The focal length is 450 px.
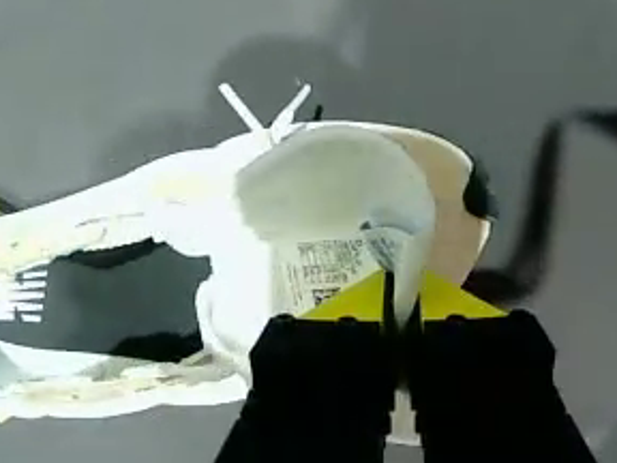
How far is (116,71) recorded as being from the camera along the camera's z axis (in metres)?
0.216

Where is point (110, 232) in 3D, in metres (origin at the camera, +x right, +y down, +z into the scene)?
(-0.087, 0.005, 0.188)

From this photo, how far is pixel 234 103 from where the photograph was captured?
212mm

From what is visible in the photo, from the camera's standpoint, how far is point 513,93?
0.650ft

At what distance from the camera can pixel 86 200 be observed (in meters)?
0.184

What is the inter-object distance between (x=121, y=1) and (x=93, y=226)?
0.400 ft

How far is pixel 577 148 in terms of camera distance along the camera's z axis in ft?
0.651

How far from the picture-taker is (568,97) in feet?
0.641

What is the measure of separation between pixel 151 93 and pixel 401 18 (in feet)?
0.435

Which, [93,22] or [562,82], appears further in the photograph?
[93,22]

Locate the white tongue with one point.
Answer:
[328, 202]

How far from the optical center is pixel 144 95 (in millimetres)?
216

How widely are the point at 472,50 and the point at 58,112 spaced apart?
225 mm

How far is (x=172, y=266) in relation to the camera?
0.646 feet

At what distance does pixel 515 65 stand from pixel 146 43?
0.190 meters

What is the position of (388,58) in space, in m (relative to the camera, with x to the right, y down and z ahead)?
(0.037, -0.082, 0.202)
